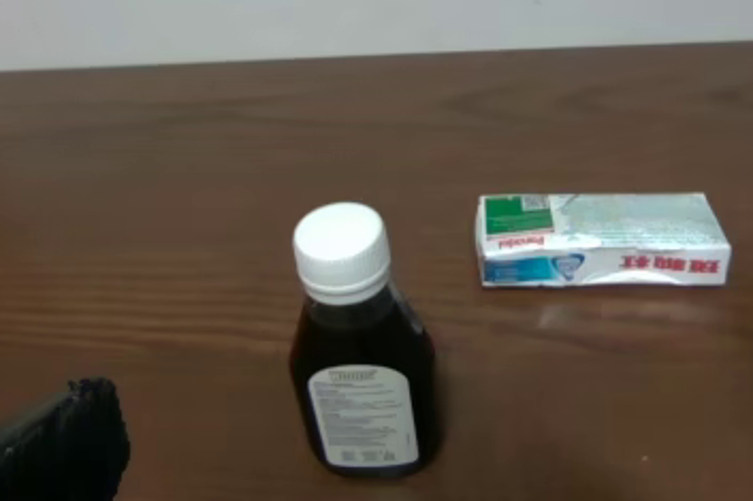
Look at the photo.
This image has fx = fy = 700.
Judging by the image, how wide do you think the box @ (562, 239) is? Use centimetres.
4.6 cm

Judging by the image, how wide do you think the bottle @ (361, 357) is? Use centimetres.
4.8 cm

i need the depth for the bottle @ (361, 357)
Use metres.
0.233 m

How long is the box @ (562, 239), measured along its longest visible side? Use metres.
0.120 m

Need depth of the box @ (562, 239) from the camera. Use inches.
13.2 in

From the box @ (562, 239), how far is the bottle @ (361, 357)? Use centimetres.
13.6 cm

